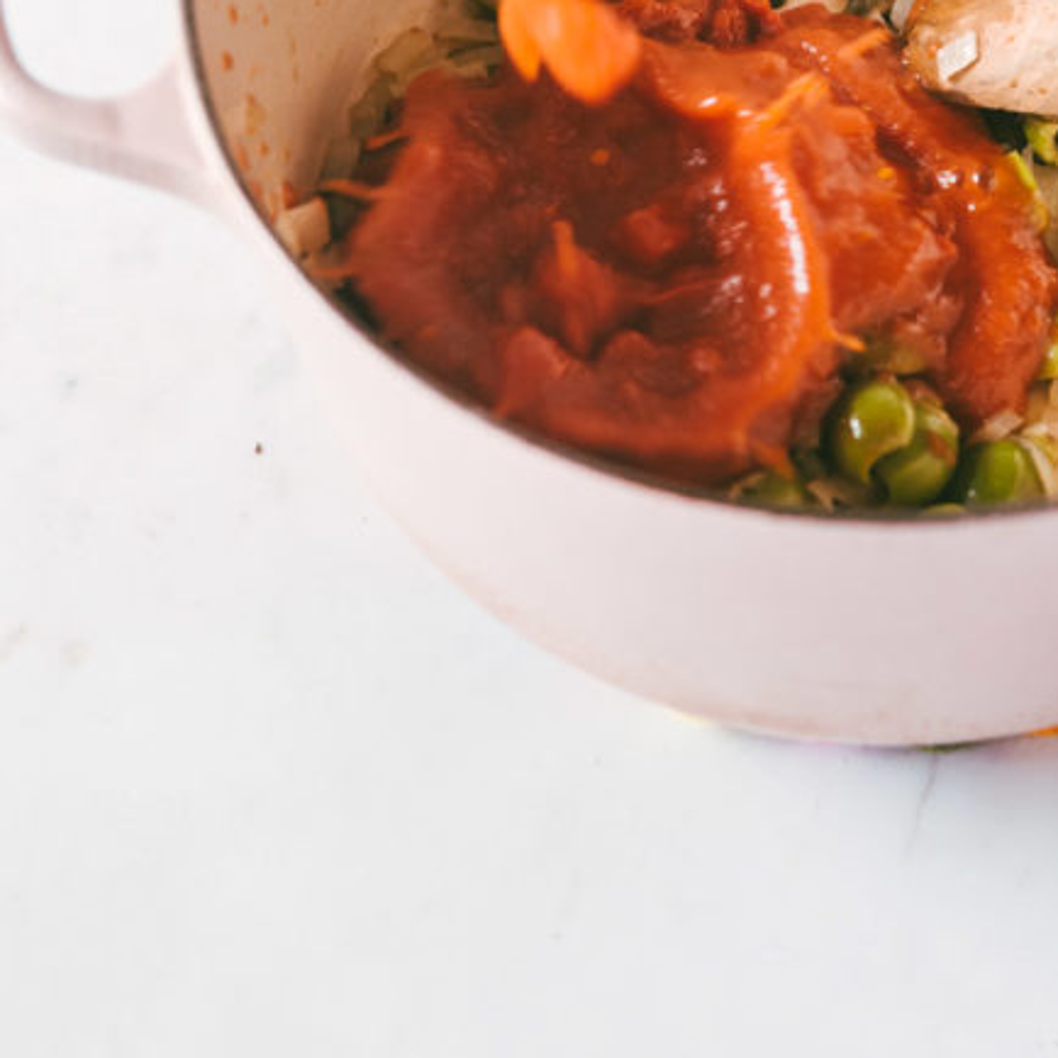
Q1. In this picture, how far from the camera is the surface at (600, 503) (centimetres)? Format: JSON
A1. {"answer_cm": 51.5}

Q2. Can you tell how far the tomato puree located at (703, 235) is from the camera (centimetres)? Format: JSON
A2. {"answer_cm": 63.9}

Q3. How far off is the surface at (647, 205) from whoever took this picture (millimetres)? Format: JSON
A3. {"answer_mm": 644}

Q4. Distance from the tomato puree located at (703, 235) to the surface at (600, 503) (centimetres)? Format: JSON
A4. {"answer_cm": 13.0}

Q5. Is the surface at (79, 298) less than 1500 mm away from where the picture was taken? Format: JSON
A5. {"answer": true}

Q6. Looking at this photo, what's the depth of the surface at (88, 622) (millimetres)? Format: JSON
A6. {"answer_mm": 652}

